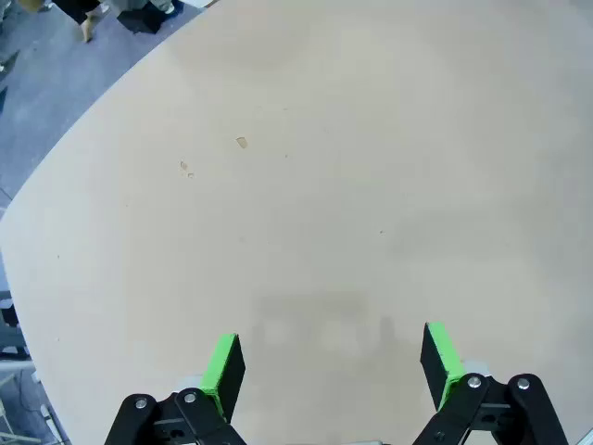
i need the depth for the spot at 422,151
0.241 metres
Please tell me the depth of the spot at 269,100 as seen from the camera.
0.277 metres
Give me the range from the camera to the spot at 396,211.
0.238 metres
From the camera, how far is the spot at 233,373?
0.124 metres
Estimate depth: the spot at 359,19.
0.272 metres
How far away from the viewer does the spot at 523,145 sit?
0.222 metres
